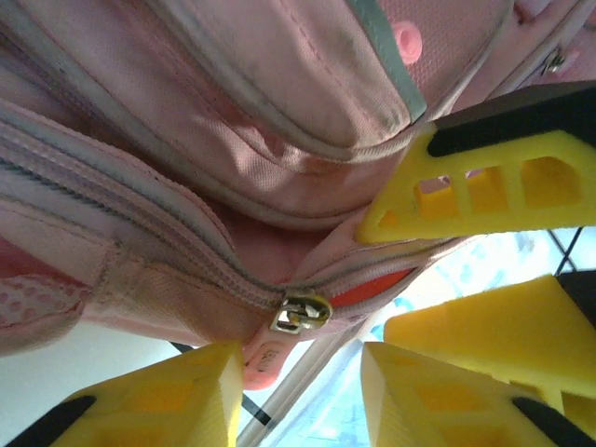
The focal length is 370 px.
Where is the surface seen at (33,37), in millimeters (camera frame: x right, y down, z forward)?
(-59, -42, 82)

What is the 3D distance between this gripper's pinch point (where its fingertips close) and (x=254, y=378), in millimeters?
16

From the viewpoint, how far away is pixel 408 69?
0.125m

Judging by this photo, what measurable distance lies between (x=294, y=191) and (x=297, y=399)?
0.088m

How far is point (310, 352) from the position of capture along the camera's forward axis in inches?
6.29

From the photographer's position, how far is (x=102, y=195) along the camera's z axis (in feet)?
0.256

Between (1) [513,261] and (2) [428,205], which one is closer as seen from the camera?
(2) [428,205]

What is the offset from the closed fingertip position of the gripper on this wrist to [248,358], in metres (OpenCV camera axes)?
(-0.014, 0.000, 0.001)

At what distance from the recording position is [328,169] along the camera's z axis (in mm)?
126

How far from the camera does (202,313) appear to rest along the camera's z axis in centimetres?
9.0

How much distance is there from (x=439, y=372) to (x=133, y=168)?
0.077m

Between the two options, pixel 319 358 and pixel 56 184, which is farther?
pixel 319 358

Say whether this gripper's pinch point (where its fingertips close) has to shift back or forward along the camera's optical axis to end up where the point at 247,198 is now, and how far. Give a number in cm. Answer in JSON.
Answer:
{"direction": "forward", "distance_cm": 2.1}

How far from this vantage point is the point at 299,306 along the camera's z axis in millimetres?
87

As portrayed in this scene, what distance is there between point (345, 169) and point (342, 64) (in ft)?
0.114

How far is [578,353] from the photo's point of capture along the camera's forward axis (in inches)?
3.57

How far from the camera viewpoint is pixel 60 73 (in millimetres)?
86

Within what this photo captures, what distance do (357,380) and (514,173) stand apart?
0.383 feet

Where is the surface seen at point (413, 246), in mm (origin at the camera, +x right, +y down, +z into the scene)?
(34, 6, 108)

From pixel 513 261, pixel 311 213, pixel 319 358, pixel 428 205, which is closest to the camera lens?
pixel 428 205

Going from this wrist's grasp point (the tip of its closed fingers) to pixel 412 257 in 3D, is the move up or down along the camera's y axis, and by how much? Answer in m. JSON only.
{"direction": "up", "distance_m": 0.025}

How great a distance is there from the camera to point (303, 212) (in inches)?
4.87

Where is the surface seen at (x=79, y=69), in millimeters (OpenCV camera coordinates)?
(-52, -37, 87)

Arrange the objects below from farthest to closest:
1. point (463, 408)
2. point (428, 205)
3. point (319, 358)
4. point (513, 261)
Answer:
point (513, 261) → point (319, 358) → point (428, 205) → point (463, 408)

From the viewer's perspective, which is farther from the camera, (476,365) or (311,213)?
(311,213)

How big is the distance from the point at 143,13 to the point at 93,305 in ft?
0.226

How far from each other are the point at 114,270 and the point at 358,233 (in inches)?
2.50
